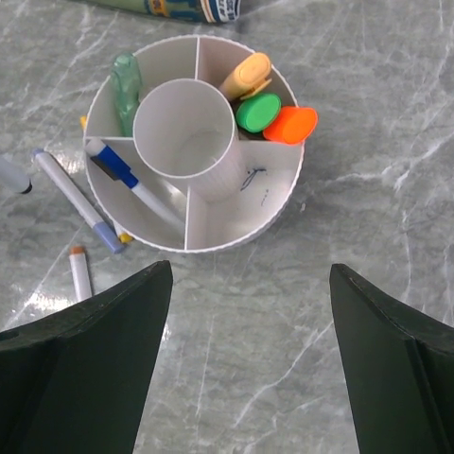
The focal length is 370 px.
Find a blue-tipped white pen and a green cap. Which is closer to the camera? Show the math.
Blue-tipped white pen: pixel (43, 158), depth ≈ 33.8 cm
Green cap: pixel (257, 113), depth ≈ 21.8 cm
Depths: 21.8 < 33.8
Closer: green cap
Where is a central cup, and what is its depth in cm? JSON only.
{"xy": [185, 130], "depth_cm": 29.7}
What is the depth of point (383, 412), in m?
0.08
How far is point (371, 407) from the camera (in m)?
0.09
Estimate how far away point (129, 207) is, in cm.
26.8
